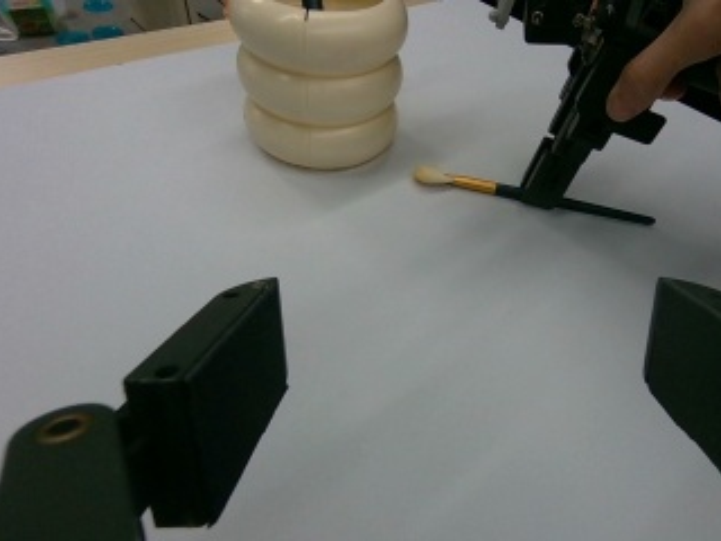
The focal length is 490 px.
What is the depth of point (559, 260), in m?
0.299
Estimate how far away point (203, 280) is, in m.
0.252
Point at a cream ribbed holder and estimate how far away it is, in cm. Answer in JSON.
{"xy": [316, 59], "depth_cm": 26.4}
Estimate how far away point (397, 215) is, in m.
0.307
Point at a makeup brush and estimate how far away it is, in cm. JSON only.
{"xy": [429, 174], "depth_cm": 32.8}
